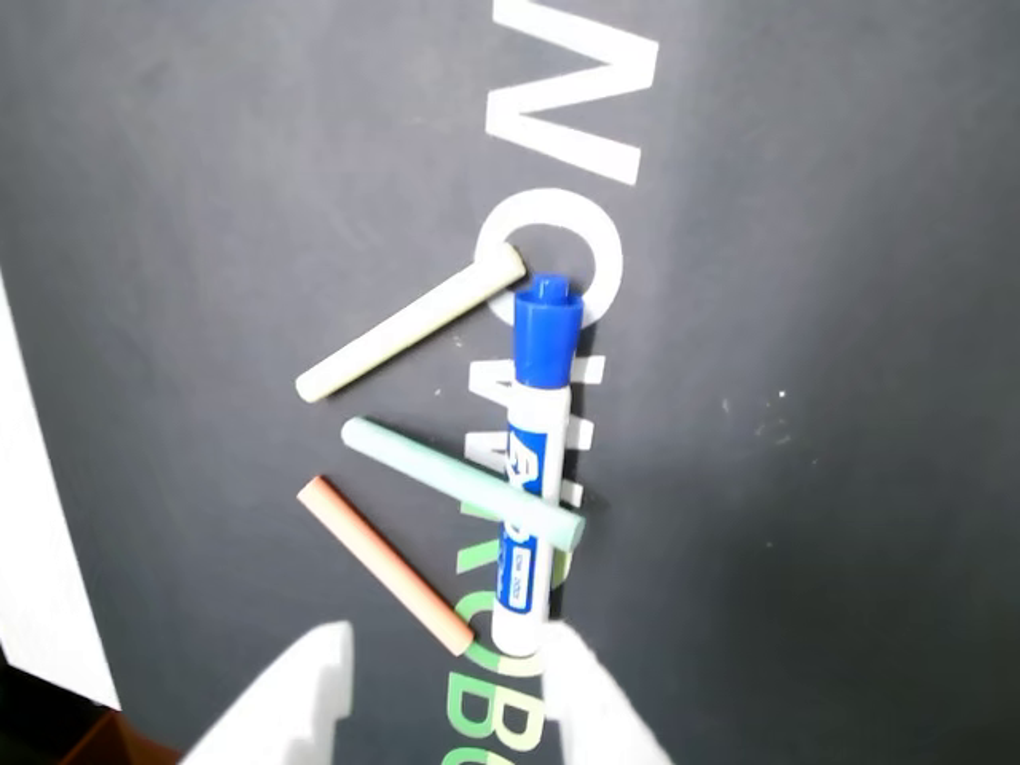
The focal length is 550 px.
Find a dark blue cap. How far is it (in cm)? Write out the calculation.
Position in the image: (547, 311)
Endpoints: (545, 388), (550, 275)
Span in the image = √((550 − 545)² + (388 − 275)²) = 113 px
Real span ≈ 2.9 cm
Distance = focal length × real span / span in the image = 550 × 2.9 / 113 = 14.1 cm
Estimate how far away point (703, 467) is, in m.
0.157
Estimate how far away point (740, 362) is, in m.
0.145
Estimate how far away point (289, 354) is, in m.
0.178
